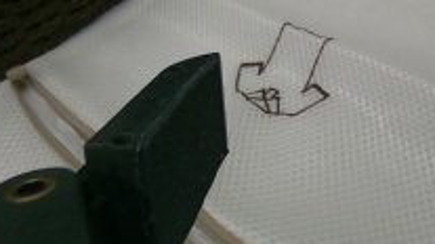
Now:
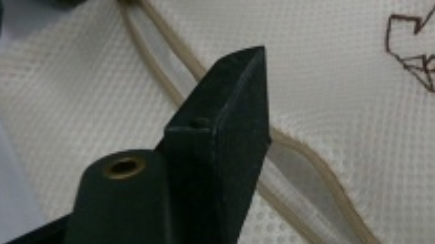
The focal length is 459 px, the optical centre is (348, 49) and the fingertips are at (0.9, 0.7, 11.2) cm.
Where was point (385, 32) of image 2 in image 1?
[235, 77]
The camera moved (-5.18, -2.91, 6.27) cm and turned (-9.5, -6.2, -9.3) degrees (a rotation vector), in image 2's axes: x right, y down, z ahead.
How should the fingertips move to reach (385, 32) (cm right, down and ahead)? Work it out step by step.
Match in image 1: (235, 77)
Lens distortion: small
With the camera's turn undone = (235, 77) rotated by (9.5, 6.2, 9.3) degrees = (289, -13)
Disparity in x = 289 − 385 = -96 px
Pixels from centre = 289 − 348 = -59 px
Depth = (focal length × move right − pixels from centre × move ahead) / disparity = (459 × (-5.18) − (-59) × 6.27) / (-96) = (-2377.62 − (-369.93)) / (-96) = -2007.69 / (-96) = 20.9 cm
Right of the camera = (x − centre x) × depth / focal length = (385 − 348) × 20.9 / 459 = 1.7 cm
Down from the camera = (y − centre y) × depth / focal length = (32 − 49) × 20.9 / 459 = -0.8 cm
From the fingertips = (right, down, depth) − fingertips = (1.7, -0.8, 20.9) − (0.9, 0.7, 11.2) = (0.8, -1.5, 9.7) cm
Is that point where the fingertips would close? no
